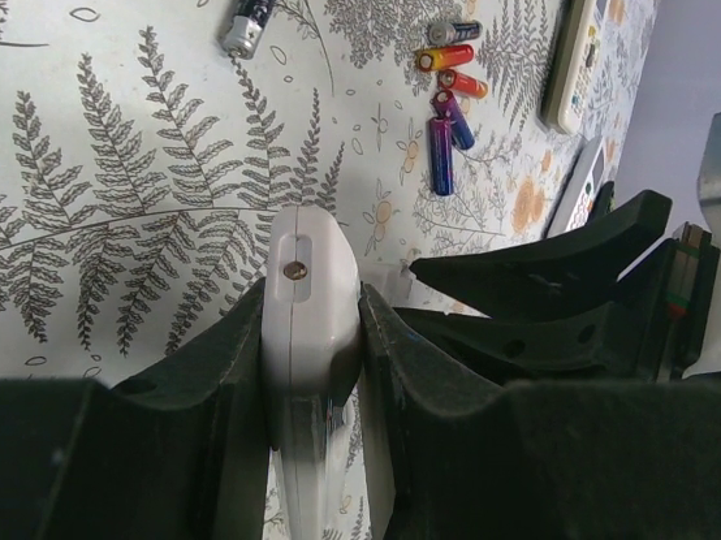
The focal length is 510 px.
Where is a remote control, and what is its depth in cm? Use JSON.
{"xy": [579, 46], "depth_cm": 37.6}
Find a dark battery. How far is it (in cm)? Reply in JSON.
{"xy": [255, 9], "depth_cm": 15.2}
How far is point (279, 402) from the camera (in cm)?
10.2
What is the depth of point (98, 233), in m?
0.14
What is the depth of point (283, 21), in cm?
17.2
